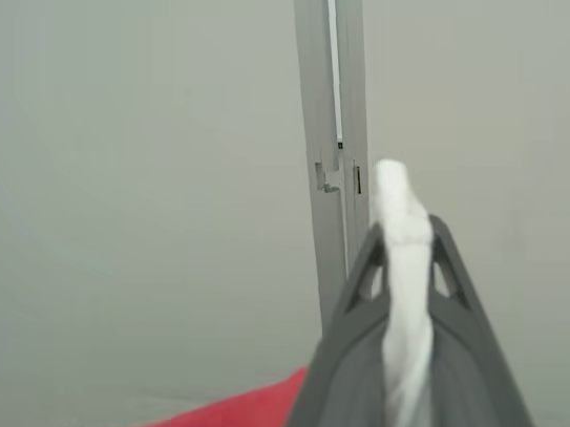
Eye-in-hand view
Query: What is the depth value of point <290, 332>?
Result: Looks like 29.3 inches.
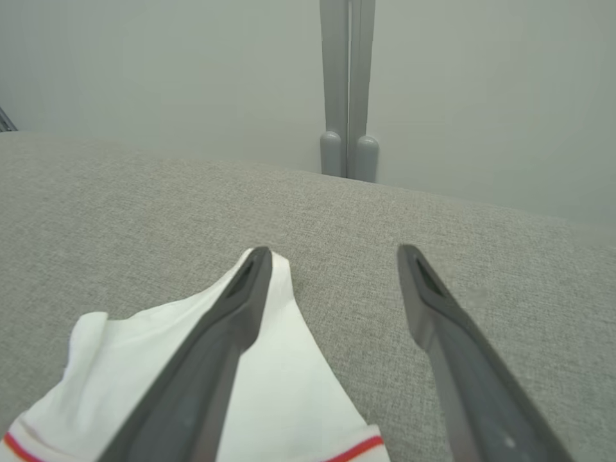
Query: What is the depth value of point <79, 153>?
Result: Looks like 13.6 inches.
